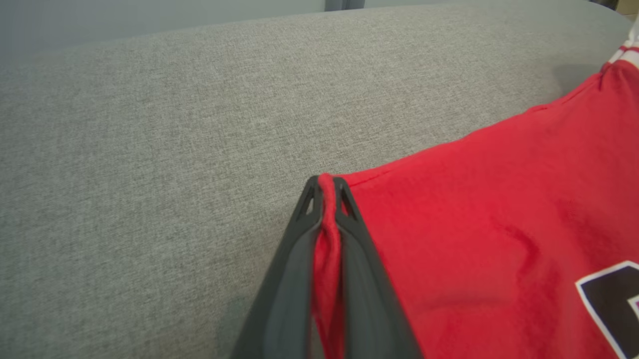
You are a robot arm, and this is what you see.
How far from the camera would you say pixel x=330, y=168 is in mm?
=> roughly 143 mm
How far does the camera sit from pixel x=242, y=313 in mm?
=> roughly 107 mm
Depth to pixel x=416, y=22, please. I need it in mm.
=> roughly 226 mm
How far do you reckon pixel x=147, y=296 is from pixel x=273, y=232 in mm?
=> roughly 60 mm
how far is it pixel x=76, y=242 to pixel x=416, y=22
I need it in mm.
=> roughly 290 mm
